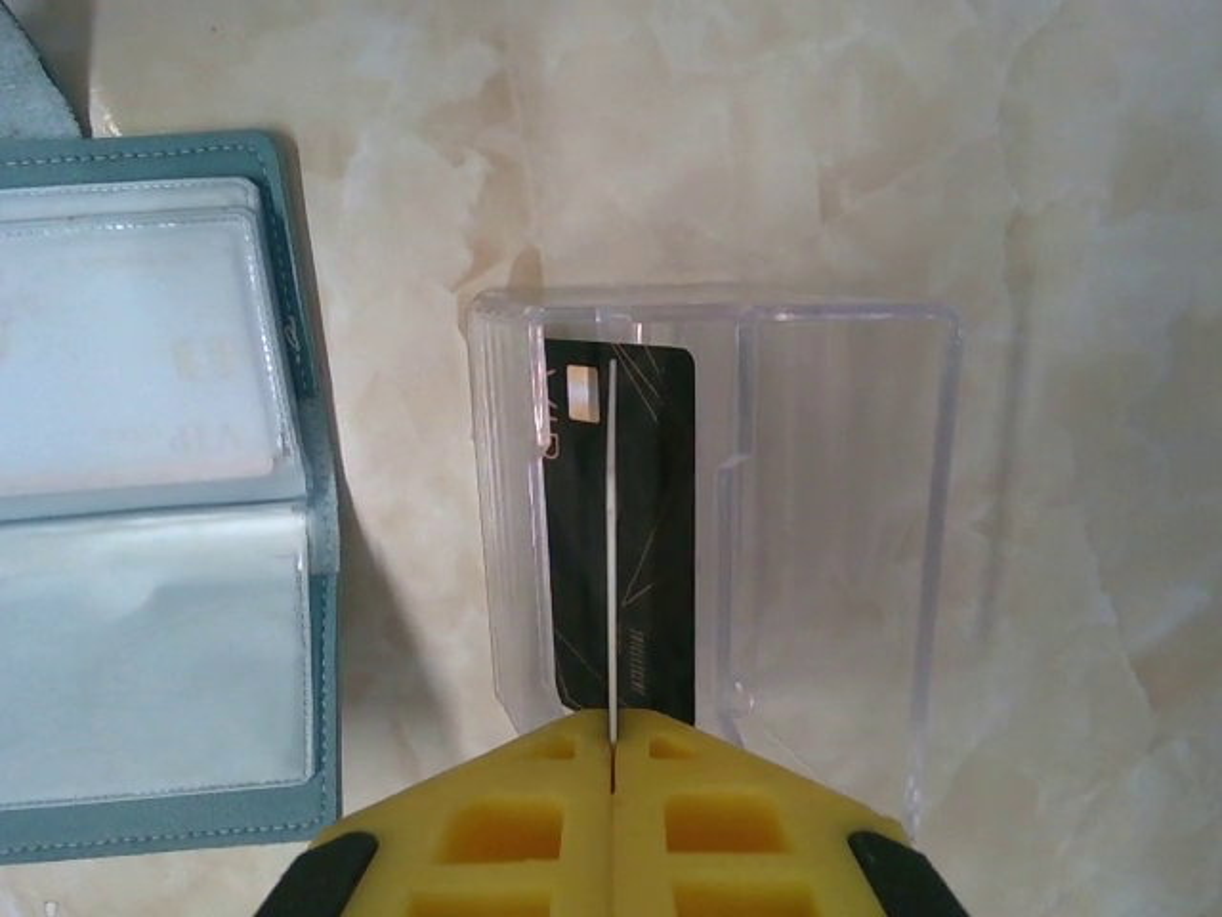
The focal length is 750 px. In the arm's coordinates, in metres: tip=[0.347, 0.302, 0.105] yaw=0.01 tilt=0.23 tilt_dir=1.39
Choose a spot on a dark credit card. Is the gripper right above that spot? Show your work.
Dark credit card: at (659, 535)
Spot straight below the gripper: (594, 526)
Error right in the picture ≈ 0.010 m
Error up in the picture ≈ 0.015 m
Picture right, in the arm's axes = (cos(yaw), sin(yaw)) = (cos(0.01), sin(0.01)) = (1.000, 0.010)
Picture up, in the arm's axes = (-sin(yaw), cos(yaw)) = (-0.010, 1.000)
Move = error right * picture right + error up * picture up = 0.010 * (1.000, 0.010) + 0.015 * (-0.010, 1.000) = (0.010, 0.015) m
New position = tip + move = (0.347, 0.302) + (0.010, 0.015) = (0.357, 0.317) m
Length of the move = sqrt(0.010^2 + 0.015^2) = 0.018 m
Lined up (within 0.02 m)? 0.018 < 0.02, so yes
